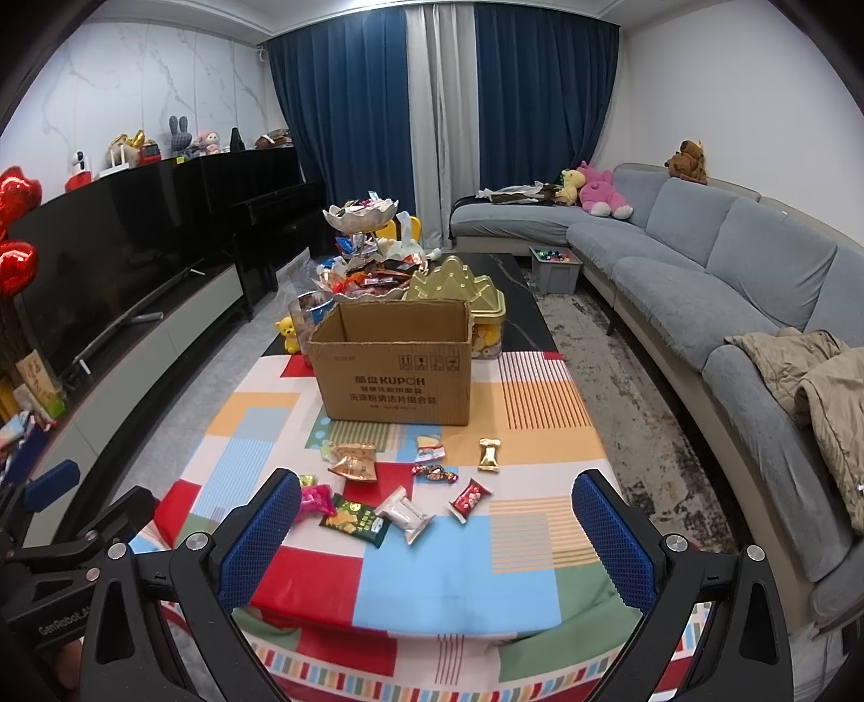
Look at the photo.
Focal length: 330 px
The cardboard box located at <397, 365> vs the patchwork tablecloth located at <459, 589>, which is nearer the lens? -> the patchwork tablecloth
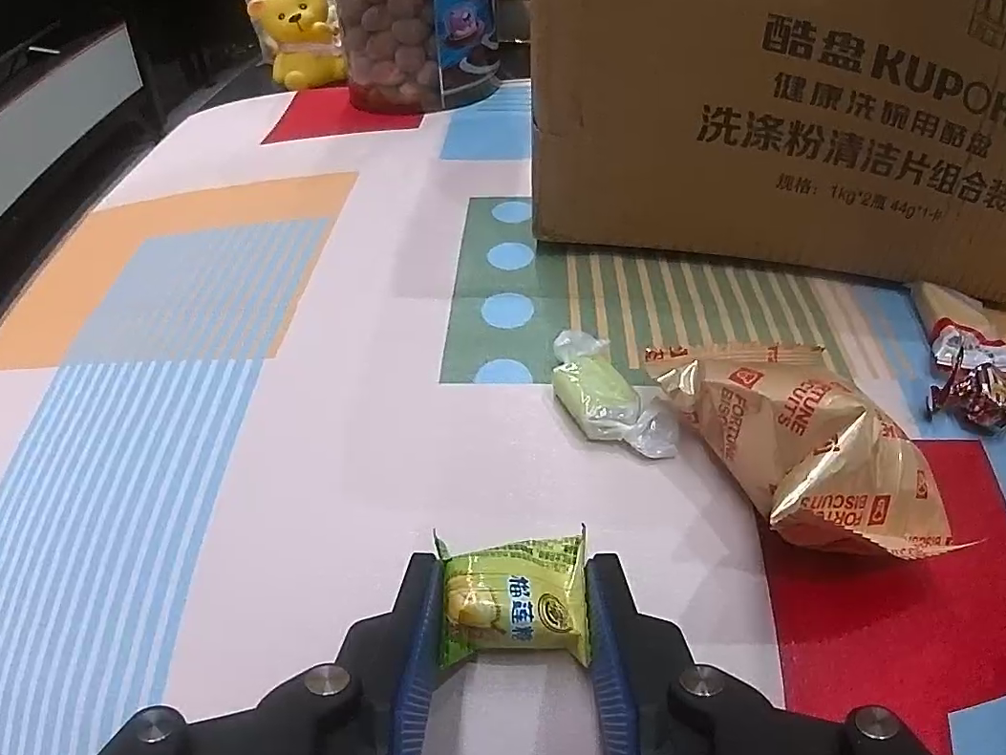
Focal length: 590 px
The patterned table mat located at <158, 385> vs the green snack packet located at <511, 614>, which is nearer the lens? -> the green snack packet
